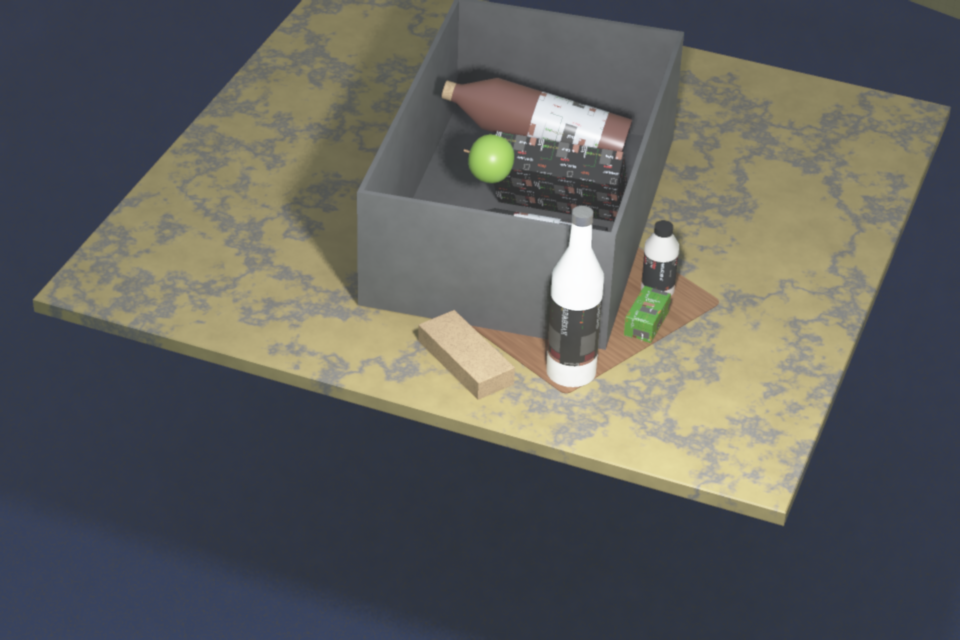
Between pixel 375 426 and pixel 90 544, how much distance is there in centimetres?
64.3

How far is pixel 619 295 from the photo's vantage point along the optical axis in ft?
11.22

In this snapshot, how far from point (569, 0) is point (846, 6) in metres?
0.74

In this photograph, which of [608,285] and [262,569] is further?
[262,569]

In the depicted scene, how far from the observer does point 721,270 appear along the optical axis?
3.53 m

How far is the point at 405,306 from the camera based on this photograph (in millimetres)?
3411

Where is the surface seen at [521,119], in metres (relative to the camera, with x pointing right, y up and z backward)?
(0.068, 0.327, -3.540)

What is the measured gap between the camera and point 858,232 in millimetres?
3625

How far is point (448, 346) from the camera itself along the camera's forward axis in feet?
10.86

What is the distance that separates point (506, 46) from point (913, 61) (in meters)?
2.14

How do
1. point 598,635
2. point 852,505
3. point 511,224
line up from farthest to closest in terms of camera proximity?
point 852,505, point 598,635, point 511,224

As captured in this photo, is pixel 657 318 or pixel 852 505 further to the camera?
pixel 852 505

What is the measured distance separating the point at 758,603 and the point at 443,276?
3.696ft

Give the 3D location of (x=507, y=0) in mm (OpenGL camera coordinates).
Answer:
(73, 853, -5791)

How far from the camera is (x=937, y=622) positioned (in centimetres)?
408.1

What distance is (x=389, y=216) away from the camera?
130.23 inches

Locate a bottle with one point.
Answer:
(537, 114)

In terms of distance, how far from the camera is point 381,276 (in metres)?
3.38
